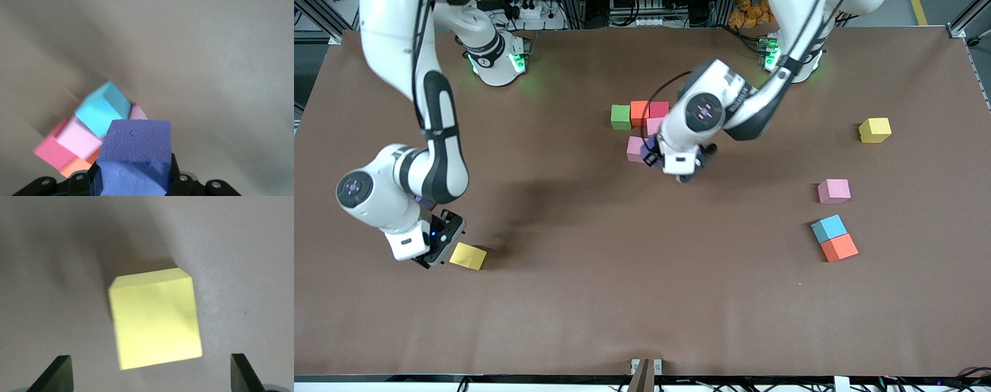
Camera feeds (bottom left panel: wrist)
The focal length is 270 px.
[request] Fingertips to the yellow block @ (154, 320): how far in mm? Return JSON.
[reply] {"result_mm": 36}
